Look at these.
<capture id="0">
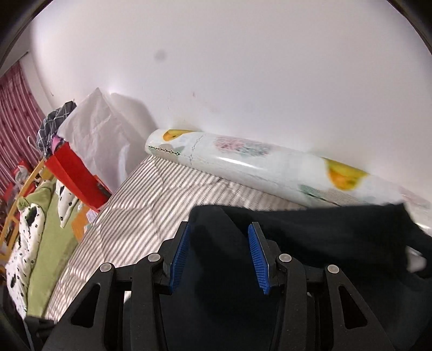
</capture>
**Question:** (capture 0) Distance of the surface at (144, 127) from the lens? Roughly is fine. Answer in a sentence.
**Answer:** It's 323 mm away.

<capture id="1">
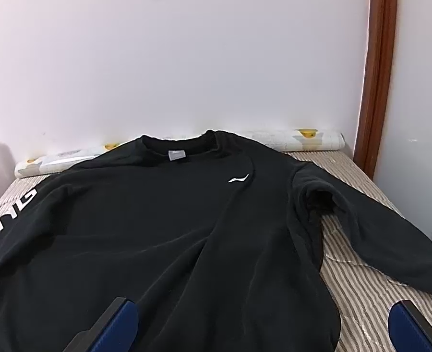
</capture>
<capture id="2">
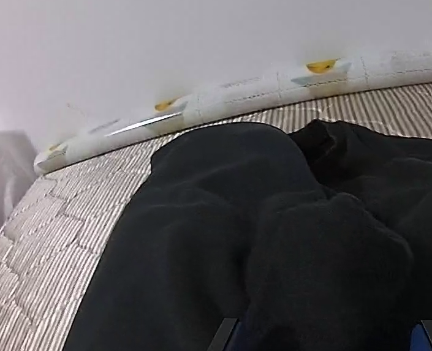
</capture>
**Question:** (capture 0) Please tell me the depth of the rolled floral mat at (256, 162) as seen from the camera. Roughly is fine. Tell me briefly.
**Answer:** 188 mm from the camera.

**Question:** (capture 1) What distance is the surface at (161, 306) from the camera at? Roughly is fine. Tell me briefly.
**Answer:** Somewhere near 322 mm.

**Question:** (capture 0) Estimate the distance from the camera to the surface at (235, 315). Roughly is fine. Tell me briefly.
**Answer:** About 98 mm.

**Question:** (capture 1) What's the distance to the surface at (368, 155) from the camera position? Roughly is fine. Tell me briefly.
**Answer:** 762 mm, roughly.

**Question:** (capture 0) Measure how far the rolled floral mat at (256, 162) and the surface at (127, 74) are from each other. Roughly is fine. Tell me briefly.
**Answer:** Roughly 298 mm.

